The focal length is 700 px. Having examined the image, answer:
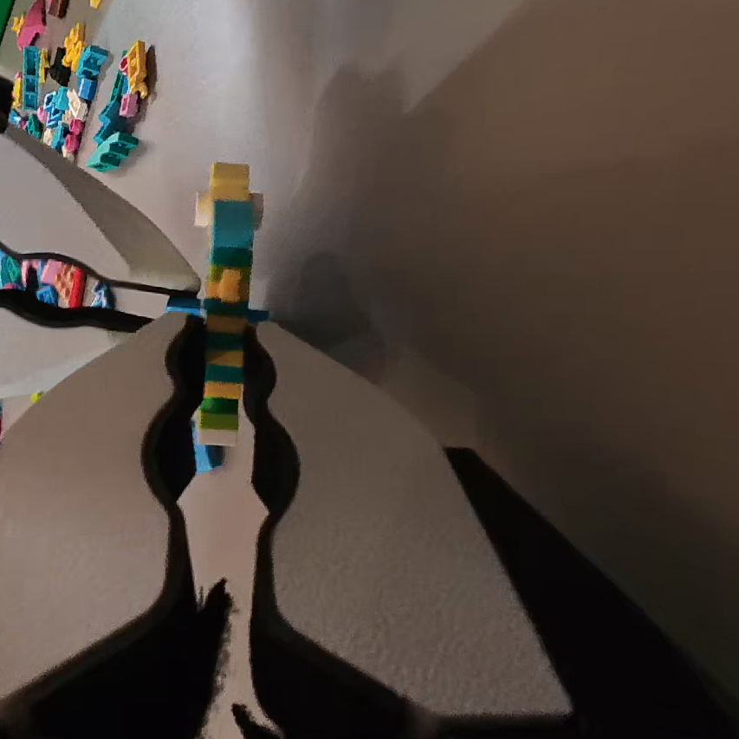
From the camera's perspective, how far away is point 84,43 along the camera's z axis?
0.309m

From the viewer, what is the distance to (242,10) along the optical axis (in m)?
0.205

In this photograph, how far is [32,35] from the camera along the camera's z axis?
374 millimetres

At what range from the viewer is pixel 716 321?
0.104m

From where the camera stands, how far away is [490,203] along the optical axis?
13.2 centimetres

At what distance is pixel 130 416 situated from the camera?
9.4 centimetres

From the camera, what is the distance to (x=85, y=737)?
6.3 cm

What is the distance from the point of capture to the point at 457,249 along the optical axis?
136 mm

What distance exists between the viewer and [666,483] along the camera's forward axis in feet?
0.346
